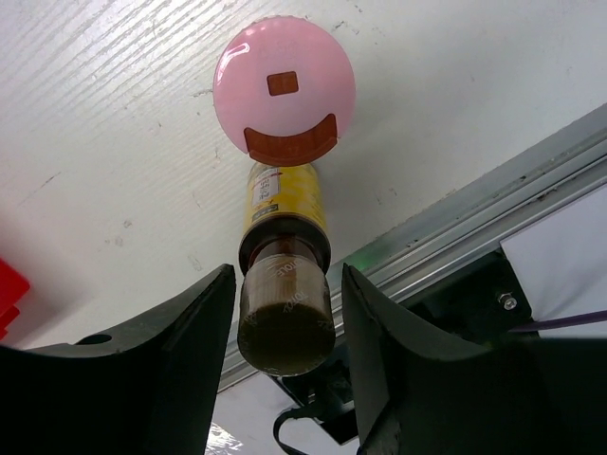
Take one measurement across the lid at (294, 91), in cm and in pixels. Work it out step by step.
Physical size ~ 4.6 cm
Edges: (213, 91), (355, 91)
Size in the image = 355 - 213 = 142 px
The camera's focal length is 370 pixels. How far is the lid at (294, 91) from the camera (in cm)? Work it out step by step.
Distance from the camera = focal length * physical size / size in the image = 370 * 4.6 / 142 = 12.0 cm
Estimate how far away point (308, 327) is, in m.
0.10
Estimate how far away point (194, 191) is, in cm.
24.1
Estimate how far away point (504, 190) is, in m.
0.28
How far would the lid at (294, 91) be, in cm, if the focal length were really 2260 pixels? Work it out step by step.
Distance from the camera = focal length * physical size / size in the image = 2260 * 4.6 / 142 = 73.2 cm
